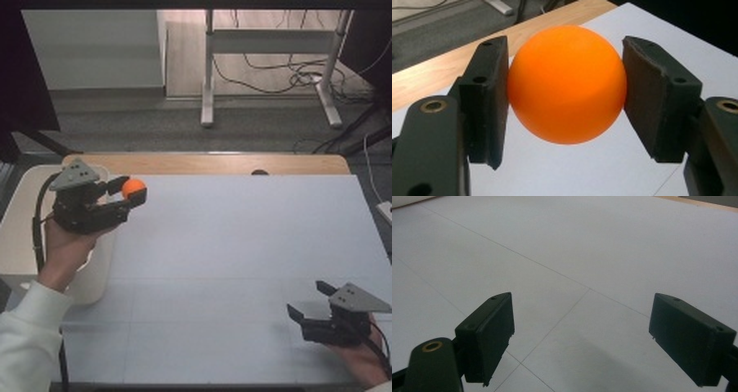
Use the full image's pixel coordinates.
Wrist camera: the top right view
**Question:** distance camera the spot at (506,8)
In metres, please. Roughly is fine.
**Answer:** approximately 1.87 metres

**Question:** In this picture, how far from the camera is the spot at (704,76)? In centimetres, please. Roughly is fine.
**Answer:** approximately 52 centimetres

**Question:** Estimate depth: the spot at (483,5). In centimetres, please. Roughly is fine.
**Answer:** approximately 194 centimetres

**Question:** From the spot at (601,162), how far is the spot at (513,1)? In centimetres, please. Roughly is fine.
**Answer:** approximately 189 centimetres

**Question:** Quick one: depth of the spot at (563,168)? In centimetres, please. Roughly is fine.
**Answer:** approximately 35 centimetres

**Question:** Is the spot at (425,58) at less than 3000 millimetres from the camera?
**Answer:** yep

